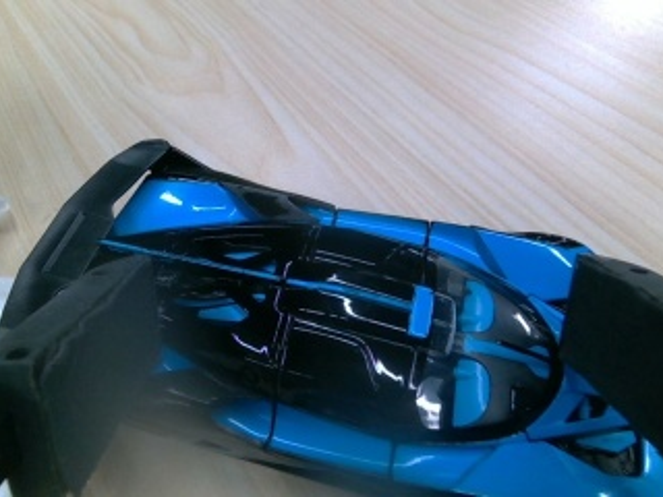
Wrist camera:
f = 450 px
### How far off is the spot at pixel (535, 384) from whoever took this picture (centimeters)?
around 9.3 centimeters

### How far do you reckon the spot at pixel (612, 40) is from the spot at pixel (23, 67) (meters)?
around 0.263 meters

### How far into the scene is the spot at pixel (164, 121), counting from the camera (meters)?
around 0.174 meters

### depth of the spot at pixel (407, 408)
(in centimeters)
around 8.7 centimeters

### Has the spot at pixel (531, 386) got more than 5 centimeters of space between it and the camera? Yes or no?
yes

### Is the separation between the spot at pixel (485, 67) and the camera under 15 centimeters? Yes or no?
no

